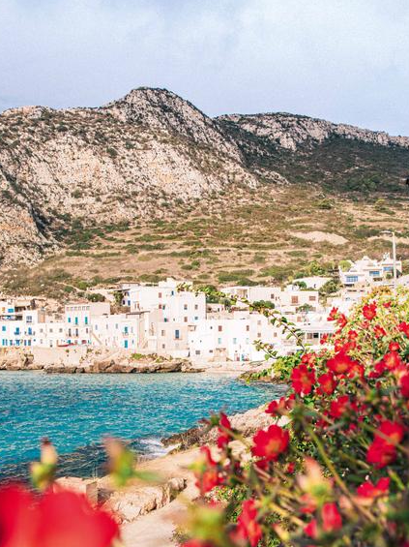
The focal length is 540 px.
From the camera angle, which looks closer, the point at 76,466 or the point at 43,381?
the point at 76,466

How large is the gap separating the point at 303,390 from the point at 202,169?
233 ft

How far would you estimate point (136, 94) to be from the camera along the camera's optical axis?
265 ft

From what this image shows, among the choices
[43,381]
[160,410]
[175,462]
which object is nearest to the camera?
[175,462]

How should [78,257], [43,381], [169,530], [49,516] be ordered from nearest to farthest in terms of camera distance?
[49,516] < [169,530] < [43,381] < [78,257]

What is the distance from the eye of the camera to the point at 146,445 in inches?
664

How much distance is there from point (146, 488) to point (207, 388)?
71.8 ft

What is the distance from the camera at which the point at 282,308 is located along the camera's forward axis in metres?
39.7

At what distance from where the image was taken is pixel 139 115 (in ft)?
256

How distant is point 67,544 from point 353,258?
54722 millimetres

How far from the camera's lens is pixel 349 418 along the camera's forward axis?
1.31 m

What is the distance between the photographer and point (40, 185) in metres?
67.7

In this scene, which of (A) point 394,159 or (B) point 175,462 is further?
(A) point 394,159

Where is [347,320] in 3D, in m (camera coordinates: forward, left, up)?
(4.42, -1.16, -0.39)

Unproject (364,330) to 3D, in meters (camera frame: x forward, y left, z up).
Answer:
(3.90, -1.14, -0.41)

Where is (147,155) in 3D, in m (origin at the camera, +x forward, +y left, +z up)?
(71.19, 7.46, 15.35)

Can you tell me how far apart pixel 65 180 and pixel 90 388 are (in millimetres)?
41298

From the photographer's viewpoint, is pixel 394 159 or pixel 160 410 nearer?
pixel 160 410

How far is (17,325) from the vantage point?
1854 inches

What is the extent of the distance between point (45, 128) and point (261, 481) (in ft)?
250

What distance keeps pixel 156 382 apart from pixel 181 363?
20.7 ft

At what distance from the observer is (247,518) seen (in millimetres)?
1084

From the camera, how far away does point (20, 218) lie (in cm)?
6221
